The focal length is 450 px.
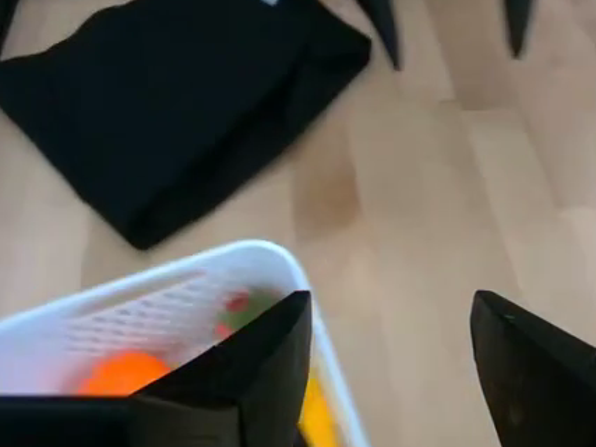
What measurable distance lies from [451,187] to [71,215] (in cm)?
26.9

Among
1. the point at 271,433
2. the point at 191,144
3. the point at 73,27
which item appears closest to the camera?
the point at 271,433

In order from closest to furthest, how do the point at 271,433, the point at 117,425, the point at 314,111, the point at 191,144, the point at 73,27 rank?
the point at 117,425
the point at 271,433
the point at 191,144
the point at 314,111
the point at 73,27

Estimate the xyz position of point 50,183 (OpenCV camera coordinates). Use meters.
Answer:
(-0.178, -0.029, 0.351)

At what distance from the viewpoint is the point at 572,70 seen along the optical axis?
0.364m

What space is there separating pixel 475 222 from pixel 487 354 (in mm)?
230

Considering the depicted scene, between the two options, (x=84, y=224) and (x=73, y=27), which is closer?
(x=84, y=224)

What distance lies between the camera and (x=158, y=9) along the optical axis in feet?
1.337

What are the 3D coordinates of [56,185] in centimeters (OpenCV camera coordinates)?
(-17.3, -2.8, 35.0)

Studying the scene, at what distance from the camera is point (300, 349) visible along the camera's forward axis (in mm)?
87

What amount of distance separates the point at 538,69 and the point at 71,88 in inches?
15.05

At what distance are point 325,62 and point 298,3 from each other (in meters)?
0.064

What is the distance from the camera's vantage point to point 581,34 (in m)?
0.385

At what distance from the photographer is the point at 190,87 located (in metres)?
0.355

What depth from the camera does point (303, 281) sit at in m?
0.204

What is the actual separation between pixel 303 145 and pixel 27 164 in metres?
0.206

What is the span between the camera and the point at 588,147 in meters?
0.324

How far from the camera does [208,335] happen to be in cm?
26.9

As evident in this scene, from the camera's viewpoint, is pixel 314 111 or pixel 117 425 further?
pixel 314 111

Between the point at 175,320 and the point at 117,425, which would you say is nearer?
the point at 117,425

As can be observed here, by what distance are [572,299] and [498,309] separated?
0.744 feet

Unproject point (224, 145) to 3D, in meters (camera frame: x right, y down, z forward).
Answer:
(-0.051, -0.055, 0.331)

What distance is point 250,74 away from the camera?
1.145 feet
